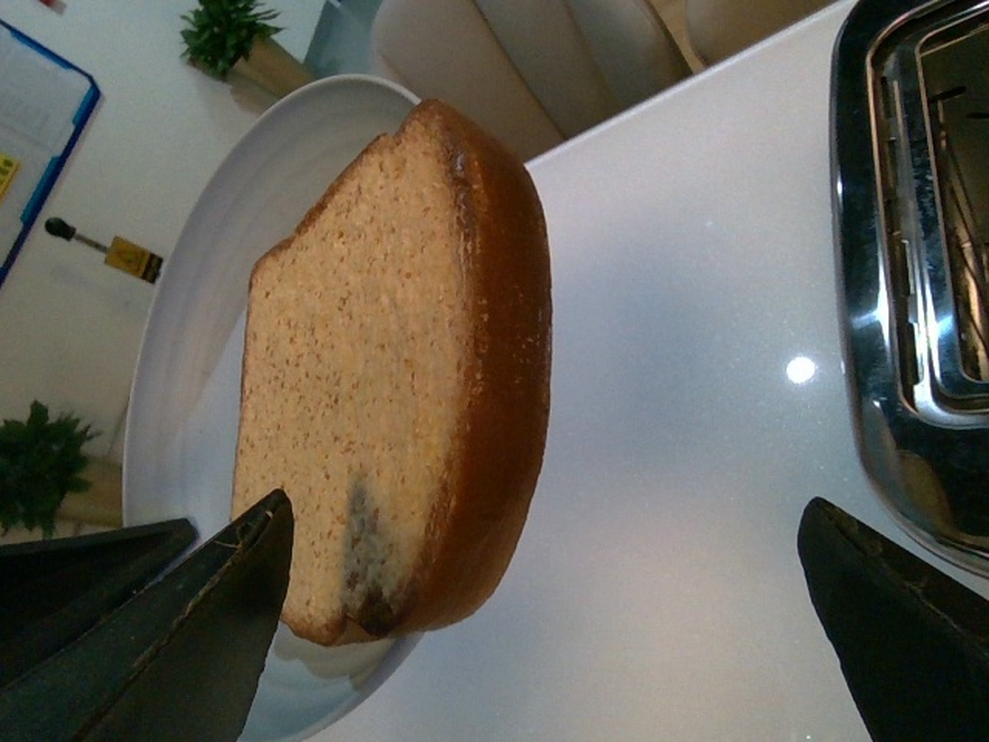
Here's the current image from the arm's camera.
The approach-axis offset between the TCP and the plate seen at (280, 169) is 15.8 cm.
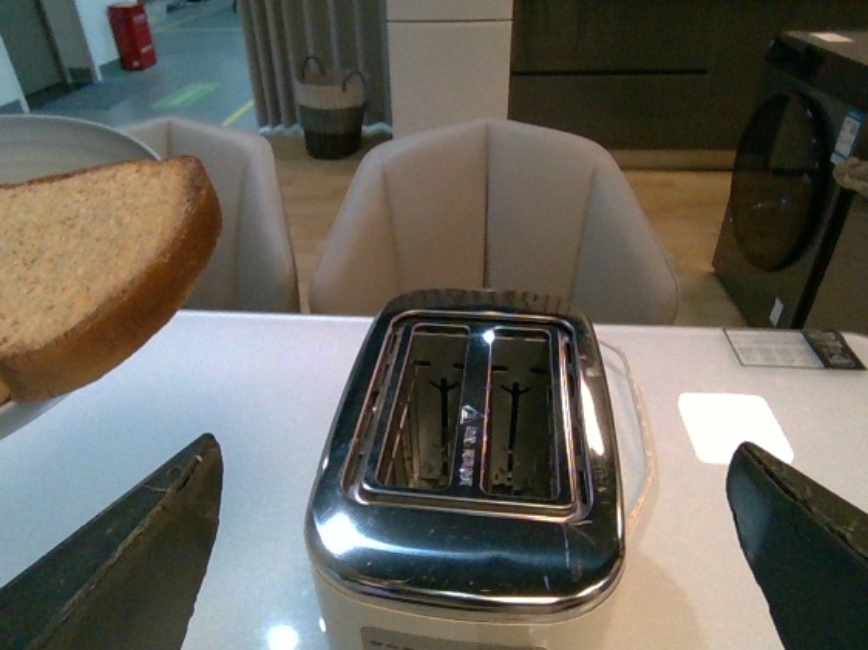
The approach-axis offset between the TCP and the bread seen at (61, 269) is 11.0 cm.
